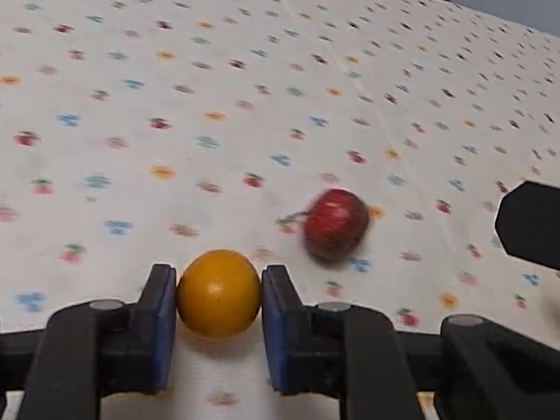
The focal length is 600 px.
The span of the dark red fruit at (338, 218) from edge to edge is 0.9 in.
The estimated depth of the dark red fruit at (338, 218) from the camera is 8.1 in.
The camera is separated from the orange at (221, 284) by 5.9 in.
